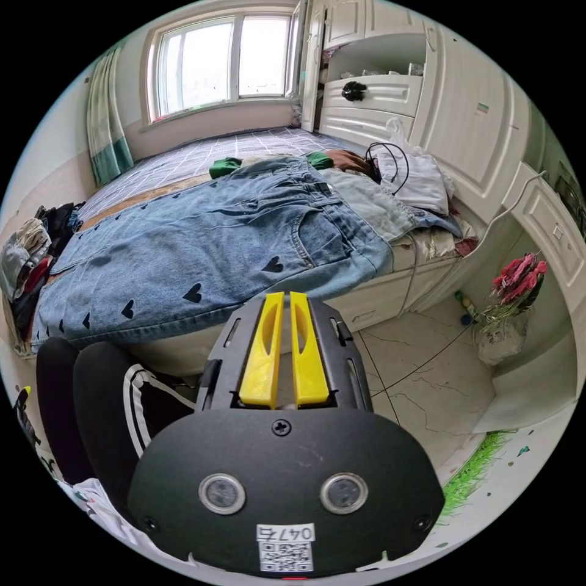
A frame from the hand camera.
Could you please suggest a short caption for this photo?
Gripper beside a clothes-covered bed
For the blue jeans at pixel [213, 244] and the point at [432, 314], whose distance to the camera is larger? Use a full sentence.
Checking the blue jeans at pixel [213, 244] against the point at [432, 314], the farther from the camera turns out to be the point at [432, 314].
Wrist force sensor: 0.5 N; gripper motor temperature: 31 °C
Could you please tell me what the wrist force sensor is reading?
0.5 N
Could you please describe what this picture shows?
A fisheye view of a bedroom shows a gripper in front of a bed with heart-patterned jeans and other clothes laid on it, with a window and pale cabinets behind.
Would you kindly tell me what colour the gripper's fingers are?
The gripper's fingers are yellow.
